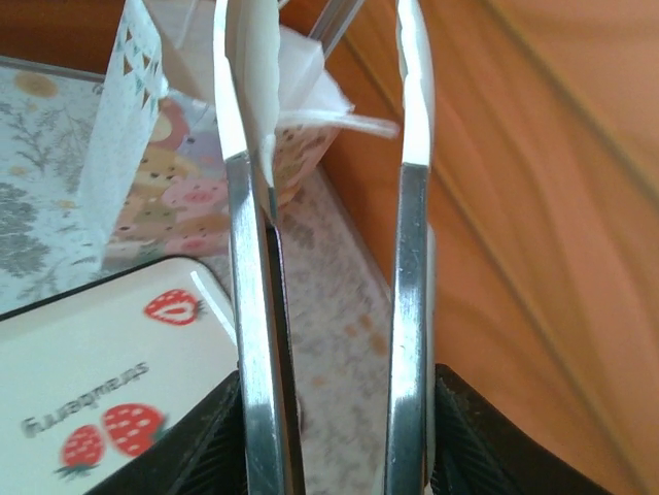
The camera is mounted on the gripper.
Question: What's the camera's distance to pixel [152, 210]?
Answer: 38.3 centimetres, roughly.

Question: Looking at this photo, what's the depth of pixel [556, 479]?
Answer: Estimated at 5.0 centimetres.

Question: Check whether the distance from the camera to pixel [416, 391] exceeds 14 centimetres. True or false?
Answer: false

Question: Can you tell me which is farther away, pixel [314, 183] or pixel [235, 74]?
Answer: I'd go with pixel [314, 183].

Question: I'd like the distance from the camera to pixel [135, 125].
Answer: Estimated at 33.0 centimetres.

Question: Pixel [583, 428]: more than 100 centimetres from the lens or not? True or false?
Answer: false

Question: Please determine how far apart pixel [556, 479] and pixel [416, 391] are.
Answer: ~2.8 centimetres

